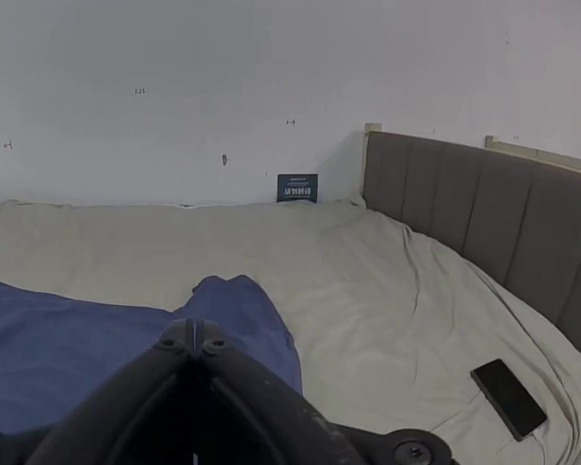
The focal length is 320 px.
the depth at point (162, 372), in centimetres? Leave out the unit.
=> 7.5
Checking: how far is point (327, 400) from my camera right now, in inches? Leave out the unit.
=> 16.0
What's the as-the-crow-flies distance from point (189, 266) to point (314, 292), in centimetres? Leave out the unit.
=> 29.4
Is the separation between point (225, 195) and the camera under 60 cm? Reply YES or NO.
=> NO.
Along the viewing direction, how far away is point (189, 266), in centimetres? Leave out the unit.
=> 71.2
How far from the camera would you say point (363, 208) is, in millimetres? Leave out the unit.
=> 1199
